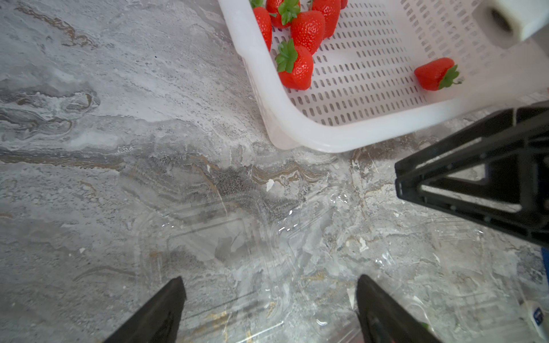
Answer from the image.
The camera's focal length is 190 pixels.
Tell me the end-effector-frame translation to the white basket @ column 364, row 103. I need it in cm.
=> right: 12.3 centimetres; up: 5.4 centimetres; forward: 19.9 centimetres
